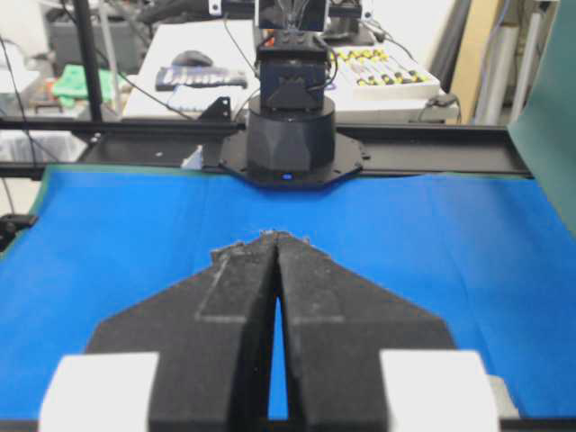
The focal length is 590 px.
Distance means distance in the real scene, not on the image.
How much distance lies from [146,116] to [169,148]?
18.6cm

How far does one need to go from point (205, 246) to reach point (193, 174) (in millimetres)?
181

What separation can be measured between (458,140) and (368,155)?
177mm

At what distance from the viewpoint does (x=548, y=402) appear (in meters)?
0.482

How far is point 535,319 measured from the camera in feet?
1.884

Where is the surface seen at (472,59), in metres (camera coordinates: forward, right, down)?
(2.711, 0.871, -0.764)

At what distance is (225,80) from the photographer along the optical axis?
3.969ft

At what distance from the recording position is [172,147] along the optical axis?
891 mm

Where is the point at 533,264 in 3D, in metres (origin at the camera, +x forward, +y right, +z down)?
(0.653, 0.278, 0.044)

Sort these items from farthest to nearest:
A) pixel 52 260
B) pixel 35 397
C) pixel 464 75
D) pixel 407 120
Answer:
pixel 464 75 > pixel 407 120 > pixel 52 260 > pixel 35 397

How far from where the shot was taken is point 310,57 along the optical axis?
2.389 ft

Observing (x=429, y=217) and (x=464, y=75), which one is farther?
(x=464, y=75)

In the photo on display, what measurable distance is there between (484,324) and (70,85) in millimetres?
2822

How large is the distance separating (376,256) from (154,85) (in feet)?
2.371

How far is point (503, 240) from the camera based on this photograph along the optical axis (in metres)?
0.694

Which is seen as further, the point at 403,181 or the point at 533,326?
the point at 403,181

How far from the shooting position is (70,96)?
2.855 meters

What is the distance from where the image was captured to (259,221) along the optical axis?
0.714 meters

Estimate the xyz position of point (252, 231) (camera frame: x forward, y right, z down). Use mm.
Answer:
(695, -38, 9)

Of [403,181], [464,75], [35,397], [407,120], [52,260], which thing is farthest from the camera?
[464,75]

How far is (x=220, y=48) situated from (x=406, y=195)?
0.815 m

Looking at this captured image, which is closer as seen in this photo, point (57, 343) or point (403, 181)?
point (57, 343)

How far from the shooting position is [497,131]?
0.957 metres
